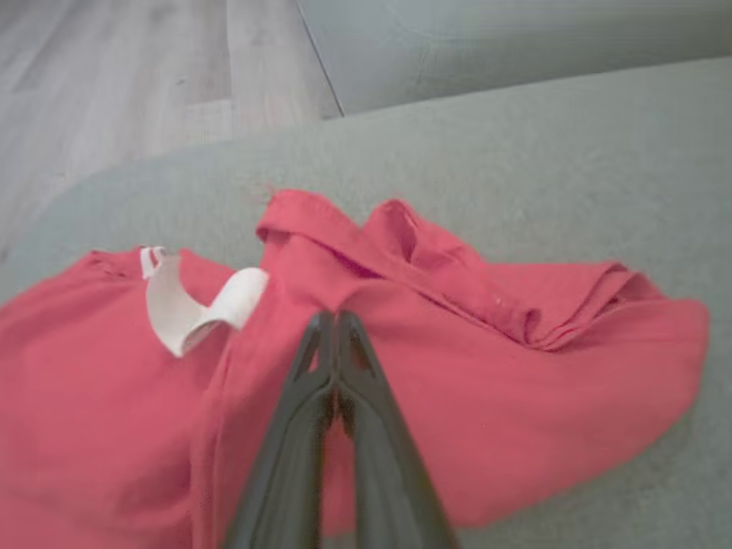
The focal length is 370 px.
Depth reading at the curled white label at (188, 313)?

12.5 centimeters

Does the surface at (481, 360) lie beyond 6 centimeters of the camera?

yes

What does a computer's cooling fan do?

It moves air through the computer to keep its parts from overheating.

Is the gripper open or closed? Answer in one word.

Closed

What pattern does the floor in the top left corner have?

It has a pale, greyish wood-plank pattern.

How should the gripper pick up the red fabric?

Pinch a raised fold of the fabric and lift it slowly so that it doesn't snag.

Find the depth of the surface at (231, 164).

26.4 centimeters

